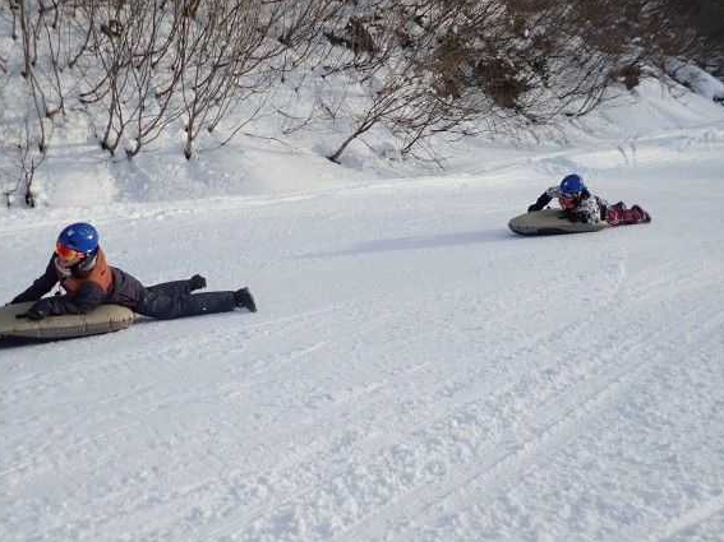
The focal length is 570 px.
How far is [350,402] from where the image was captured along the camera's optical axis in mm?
3429

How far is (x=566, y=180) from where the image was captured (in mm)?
7351

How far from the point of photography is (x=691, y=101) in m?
24.2

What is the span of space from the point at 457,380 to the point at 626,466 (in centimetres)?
110

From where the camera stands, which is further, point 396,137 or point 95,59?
point 396,137

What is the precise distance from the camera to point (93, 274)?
4.31 meters

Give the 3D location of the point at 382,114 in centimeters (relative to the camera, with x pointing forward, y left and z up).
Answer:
(1265, -45, 352)

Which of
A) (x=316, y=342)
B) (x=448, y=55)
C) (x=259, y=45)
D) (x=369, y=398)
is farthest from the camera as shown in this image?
(x=448, y=55)

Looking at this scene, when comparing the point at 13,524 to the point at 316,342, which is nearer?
the point at 13,524

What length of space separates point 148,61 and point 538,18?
13409 mm

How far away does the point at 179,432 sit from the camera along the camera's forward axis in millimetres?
3119

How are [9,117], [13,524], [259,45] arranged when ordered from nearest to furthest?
1. [13,524]
2. [9,117]
3. [259,45]

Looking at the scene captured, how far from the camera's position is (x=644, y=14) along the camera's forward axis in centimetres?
2482

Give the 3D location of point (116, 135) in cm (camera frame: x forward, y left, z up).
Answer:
(981, 427, 237)

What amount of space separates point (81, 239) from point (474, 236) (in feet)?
15.9

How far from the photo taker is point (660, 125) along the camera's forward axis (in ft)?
67.5

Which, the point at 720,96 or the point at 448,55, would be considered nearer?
the point at 448,55

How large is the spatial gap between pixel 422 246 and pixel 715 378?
150 inches

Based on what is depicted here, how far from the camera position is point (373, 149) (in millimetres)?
12881

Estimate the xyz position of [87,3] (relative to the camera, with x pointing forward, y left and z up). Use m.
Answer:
(9.76, 4.84, 4.73)

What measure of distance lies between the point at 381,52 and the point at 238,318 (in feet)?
37.6

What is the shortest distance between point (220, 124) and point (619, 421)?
32.2 ft

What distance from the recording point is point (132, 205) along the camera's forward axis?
8.40m
